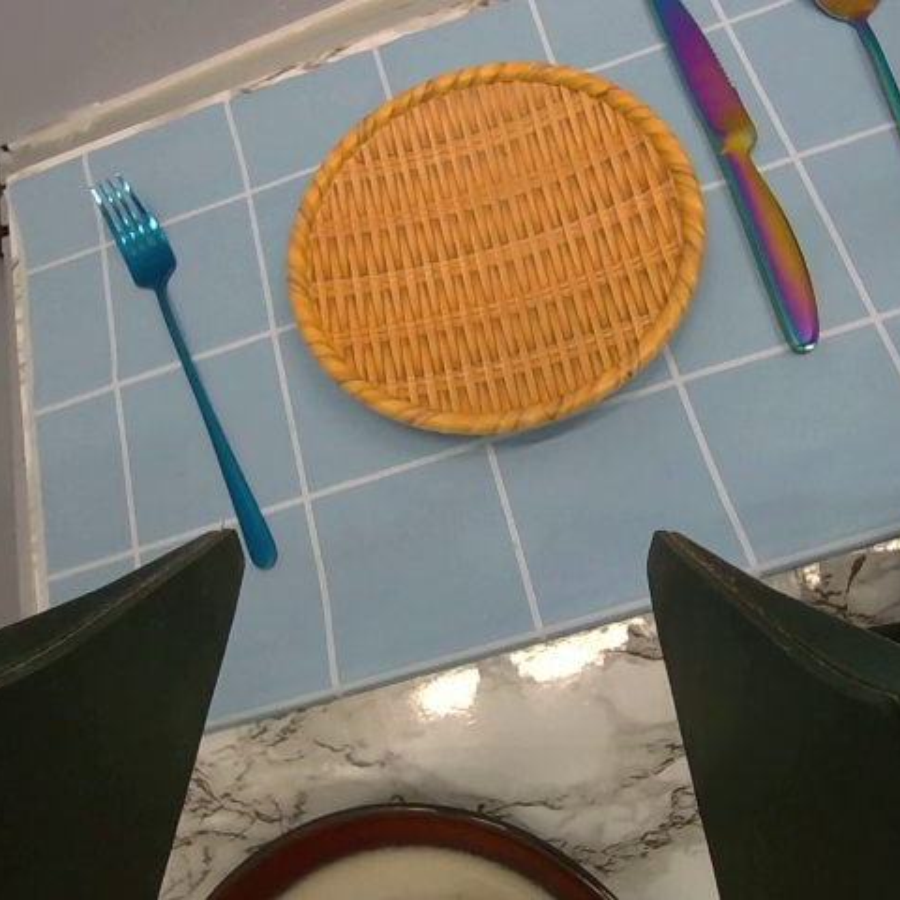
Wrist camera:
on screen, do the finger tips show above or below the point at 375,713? Above
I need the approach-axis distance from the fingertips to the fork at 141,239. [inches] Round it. Approx. 9 inches
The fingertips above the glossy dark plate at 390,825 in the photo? Yes
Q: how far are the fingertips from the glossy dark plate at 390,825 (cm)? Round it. Approx. 16 centimetres
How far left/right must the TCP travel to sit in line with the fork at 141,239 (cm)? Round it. 16 centimetres to the left
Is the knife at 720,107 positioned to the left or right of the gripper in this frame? Right
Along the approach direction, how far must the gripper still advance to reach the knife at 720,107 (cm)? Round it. Approx. 25 centimetres
